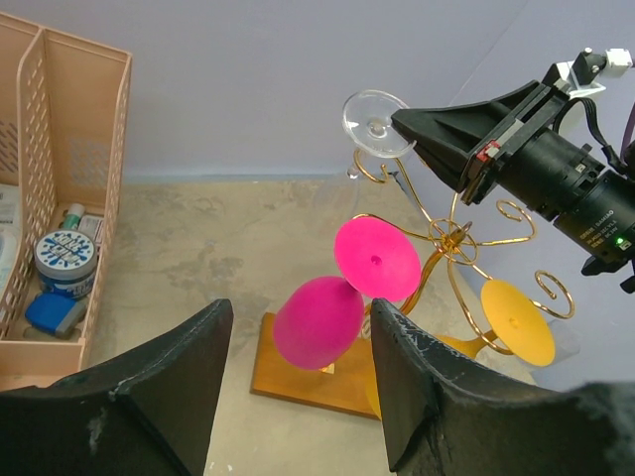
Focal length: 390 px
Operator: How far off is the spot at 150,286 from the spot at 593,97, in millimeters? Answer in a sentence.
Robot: The estimated distance from the spot at 150,286 to the spot at 593,97 is 565 mm.
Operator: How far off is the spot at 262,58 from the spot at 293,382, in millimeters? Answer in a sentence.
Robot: The estimated distance from the spot at 262,58 to the spot at 293,382 is 499 mm.
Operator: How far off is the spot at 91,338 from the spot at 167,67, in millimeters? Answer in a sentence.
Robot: The estimated distance from the spot at 91,338 to the spot at 167,67 is 387 mm.
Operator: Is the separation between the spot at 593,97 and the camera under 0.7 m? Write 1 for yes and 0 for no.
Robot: 1
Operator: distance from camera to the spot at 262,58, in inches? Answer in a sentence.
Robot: From the viewpoint of this photo, the spot at 262,58 is 24 in away.
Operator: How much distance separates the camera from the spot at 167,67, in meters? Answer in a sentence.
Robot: Along the camera's viewing axis, the spot at 167,67 is 0.56 m out.
